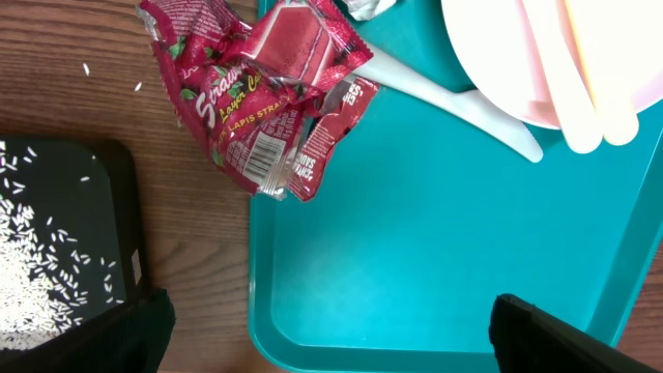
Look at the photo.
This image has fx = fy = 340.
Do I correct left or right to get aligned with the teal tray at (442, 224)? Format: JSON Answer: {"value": "right"}
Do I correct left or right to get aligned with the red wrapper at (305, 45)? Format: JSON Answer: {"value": "left"}
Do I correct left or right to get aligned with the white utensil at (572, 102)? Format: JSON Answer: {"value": "right"}
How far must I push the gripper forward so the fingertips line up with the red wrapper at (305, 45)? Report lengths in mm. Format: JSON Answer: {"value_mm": 124}
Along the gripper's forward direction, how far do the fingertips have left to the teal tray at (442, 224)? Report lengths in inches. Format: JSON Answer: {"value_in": 5.6}
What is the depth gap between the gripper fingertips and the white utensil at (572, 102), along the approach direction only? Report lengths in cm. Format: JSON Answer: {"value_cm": 13.1}
